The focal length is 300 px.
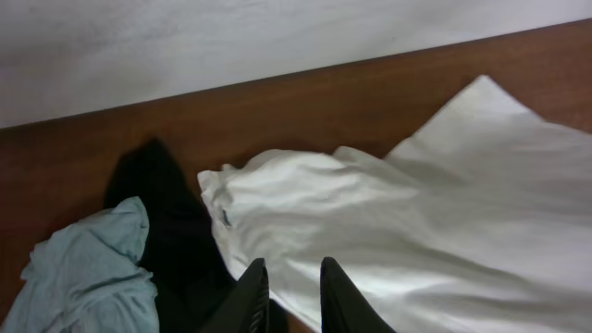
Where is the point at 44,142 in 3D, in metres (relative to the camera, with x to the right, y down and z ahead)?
(-0.354, -0.034, 0.418)

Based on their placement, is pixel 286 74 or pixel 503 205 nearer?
pixel 503 205

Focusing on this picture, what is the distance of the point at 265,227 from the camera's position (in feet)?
1.081

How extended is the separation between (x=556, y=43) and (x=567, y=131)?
0.116 metres

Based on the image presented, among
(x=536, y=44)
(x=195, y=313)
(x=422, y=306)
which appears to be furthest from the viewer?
(x=536, y=44)

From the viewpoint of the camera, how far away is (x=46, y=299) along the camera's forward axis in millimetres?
360

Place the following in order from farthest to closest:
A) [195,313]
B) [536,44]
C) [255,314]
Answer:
[536,44], [195,313], [255,314]

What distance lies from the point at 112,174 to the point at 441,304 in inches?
16.28

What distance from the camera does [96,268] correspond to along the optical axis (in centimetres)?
32.6

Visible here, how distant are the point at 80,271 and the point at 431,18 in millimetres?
483

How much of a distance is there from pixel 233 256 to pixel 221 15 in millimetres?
244

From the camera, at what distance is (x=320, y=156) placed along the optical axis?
33.4cm

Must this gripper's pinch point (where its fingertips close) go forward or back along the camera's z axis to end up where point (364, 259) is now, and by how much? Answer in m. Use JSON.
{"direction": "forward", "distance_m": 0.199}

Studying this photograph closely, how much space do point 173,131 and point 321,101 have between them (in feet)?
0.653

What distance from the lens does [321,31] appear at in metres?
0.329

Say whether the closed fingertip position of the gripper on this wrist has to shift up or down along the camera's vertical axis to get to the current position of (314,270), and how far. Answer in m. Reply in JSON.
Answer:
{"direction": "down", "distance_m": 0.071}

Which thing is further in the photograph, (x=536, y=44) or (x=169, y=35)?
(x=536, y=44)

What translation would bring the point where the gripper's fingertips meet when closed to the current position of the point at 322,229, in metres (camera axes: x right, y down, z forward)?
(0.029, 0.033, 0.227)

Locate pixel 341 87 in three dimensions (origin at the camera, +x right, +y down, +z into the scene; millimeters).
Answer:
(58, -102, 384)

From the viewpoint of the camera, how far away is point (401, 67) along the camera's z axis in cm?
38.2

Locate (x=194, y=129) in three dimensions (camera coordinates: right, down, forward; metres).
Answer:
(-0.134, -0.049, 0.395)

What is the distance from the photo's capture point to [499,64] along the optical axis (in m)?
0.368

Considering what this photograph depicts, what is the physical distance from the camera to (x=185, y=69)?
358 millimetres

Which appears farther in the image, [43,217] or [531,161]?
[43,217]

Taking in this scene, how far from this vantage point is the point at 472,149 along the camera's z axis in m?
0.344

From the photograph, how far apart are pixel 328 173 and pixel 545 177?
236mm

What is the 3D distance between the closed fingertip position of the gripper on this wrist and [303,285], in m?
0.224
